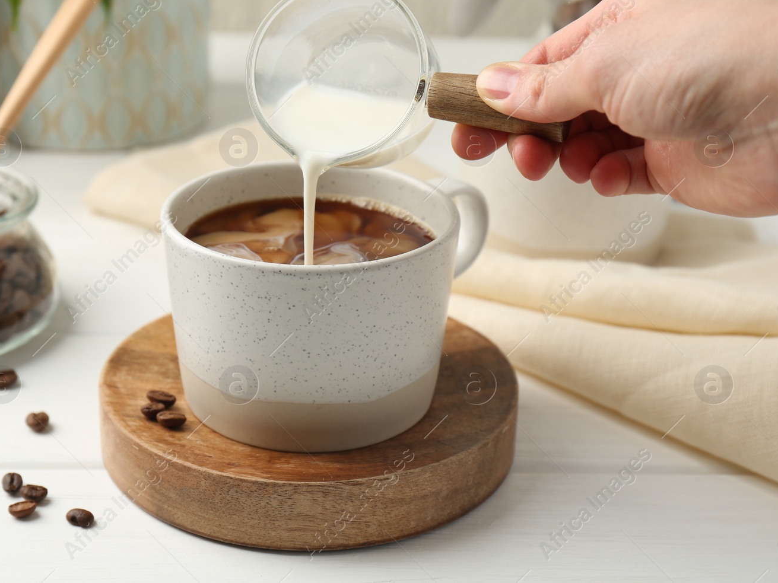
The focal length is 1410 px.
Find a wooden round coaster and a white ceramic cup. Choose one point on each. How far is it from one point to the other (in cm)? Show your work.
Wooden round coaster: pixel (310, 481), depth: about 44.0 cm
White ceramic cup: pixel (316, 315), depth: about 44.0 cm
Gap across the image: about 5.2 cm
Depth gap = 44.0 - 44.0 = 0.0 cm
Distance = sqrt(gap across the image^2 + depth gap^2) = sqrt(5.2^2 + 0.0^2) = 5.2 cm
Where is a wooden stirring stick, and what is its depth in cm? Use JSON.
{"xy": [36, 75], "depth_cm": 57.9}
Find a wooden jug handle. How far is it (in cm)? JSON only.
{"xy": [476, 111], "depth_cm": 47.2}
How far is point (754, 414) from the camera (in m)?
0.480
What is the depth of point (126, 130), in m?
0.750
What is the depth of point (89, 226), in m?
0.660
